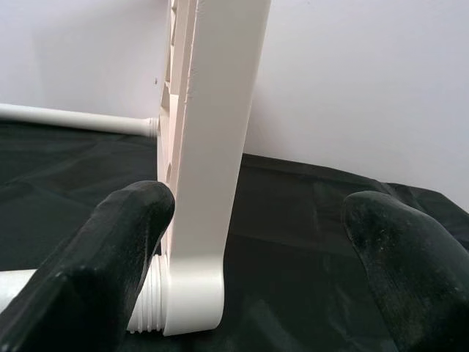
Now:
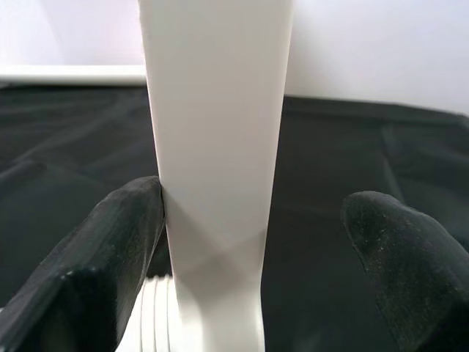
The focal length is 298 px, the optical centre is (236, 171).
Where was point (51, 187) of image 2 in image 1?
[44, 204]
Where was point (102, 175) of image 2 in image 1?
[87, 198]
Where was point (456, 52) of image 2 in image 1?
[368, 133]
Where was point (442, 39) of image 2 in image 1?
[358, 123]
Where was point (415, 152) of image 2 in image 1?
[336, 202]
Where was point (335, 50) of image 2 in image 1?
[282, 122]
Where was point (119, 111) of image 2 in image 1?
[100, 152]
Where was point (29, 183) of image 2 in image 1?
[24, 200]
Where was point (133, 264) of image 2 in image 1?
on the gripper
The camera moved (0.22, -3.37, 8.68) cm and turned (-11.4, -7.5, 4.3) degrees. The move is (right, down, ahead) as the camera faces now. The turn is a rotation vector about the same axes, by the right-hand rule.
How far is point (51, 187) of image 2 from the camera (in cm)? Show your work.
Same point in image 1: (44, 204)
Lens distortion: small
Corrected for the turn = (44, 204) rotated by (11.4, 7.5, -4.3) degrees = (97, 156)
Shift in x = 97 - 51 = 46 px
Pixels from centre = 97 - 236 = -139 px
Depth = (focal length * move right - pixels from centre * move ahead) / shift = (298 * 0.22 - (-139) * 8.68) / 46 = (65.56 - (-1206.52)) / 46 = 1272.08 / 46 = 27.7 cm
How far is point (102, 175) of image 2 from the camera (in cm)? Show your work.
Same point in image 1: (87, 198)
Lens distortion: small
Corrected for the turn = (87, 198) rotated by (11.4, 7.5, -4.3) degrees = (133, 148)
Shift in x = 133 - 102 = 31 px
Pixels from centre = 133 - 236 = -103 px
Depth = (focal length * move right - pixels from centre * move ahead) / shift = (298 * 0.22 - (-103) * 8.68) / 31 = (65.56 - (-894.04)) / 31 = 959.6 / 31 = 31.0 cm
